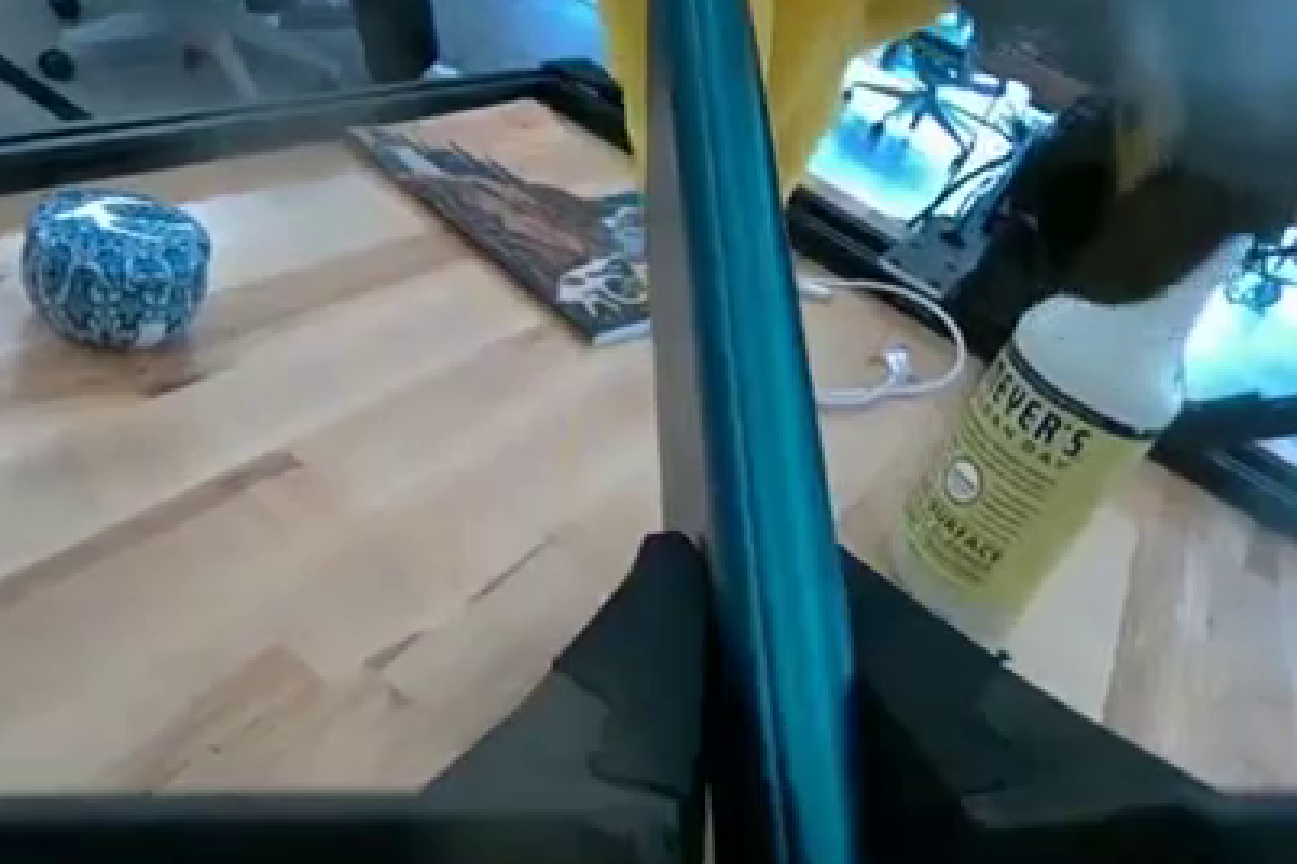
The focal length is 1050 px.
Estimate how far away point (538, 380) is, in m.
0.496
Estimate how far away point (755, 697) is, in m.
0.078
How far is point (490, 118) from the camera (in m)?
0.726
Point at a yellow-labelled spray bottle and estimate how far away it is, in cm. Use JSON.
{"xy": [1078, 396], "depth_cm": 40.9}
